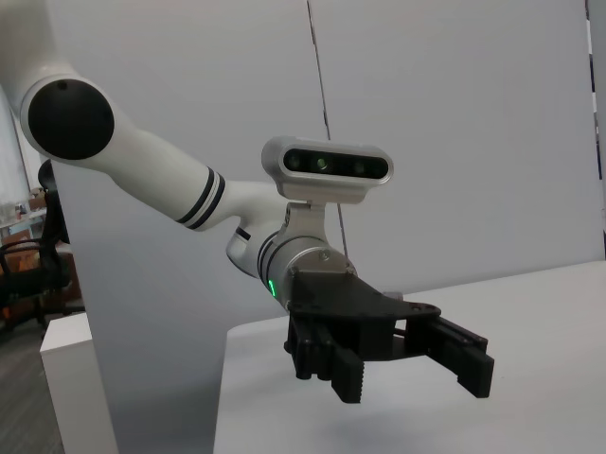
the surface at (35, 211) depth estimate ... 5381 millimetres
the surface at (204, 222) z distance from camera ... 530 millimetres
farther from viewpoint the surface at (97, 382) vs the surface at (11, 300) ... the surface at (11, 300)
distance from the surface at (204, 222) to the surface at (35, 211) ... 5436 millimetres
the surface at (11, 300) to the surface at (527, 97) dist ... 3619 millimetres
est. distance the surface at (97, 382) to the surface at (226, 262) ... 900 millimetres
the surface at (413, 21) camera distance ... 816 millimetres
